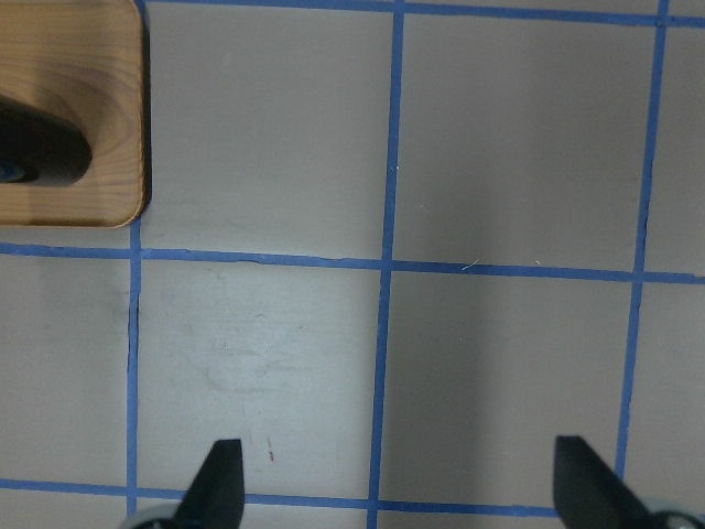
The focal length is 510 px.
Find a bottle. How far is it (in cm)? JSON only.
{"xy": [45, 151], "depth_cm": 41.2}
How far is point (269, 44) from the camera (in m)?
0.477
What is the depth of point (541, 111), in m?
0.478
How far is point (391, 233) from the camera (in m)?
0.488
